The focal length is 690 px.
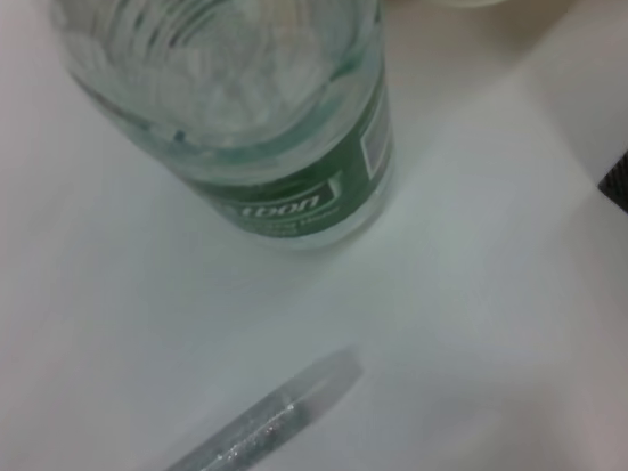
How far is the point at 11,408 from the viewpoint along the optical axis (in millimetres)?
225

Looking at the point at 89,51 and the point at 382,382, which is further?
the point at 382,382

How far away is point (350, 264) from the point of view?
0.22 m

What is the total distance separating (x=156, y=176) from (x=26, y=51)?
70mm

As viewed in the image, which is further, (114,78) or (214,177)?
(214,177)

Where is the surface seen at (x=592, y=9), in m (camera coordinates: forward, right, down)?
(0.226, 0.090, -0.073)

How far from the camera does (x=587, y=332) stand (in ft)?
0.67

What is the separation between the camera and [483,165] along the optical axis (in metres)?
0.22

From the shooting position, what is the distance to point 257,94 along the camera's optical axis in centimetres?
12.0

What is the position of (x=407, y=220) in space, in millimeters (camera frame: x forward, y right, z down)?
(220, 30, -5)

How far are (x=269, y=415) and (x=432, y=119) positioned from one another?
0.352 ft

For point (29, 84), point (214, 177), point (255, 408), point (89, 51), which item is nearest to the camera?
point (89, 51)

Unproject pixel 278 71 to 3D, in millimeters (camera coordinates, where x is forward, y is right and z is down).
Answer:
(119, -6, -28)

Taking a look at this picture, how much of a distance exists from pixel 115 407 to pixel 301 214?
0.10 metres

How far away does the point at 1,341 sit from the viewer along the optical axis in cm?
23.1

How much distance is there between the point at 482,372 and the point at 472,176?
0.06 meters

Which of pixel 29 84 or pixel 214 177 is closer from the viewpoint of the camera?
pixel 214 177

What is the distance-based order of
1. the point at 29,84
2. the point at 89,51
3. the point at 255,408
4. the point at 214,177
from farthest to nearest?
the point at 29,84
the point at 255,408
the point at 214,177
the point at 89,51

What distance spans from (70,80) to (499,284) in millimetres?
164

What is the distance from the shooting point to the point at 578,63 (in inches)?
8.77

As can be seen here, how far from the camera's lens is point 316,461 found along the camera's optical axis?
208 mm

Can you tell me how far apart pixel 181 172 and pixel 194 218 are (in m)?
0.09

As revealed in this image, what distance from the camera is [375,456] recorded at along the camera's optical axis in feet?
0.67
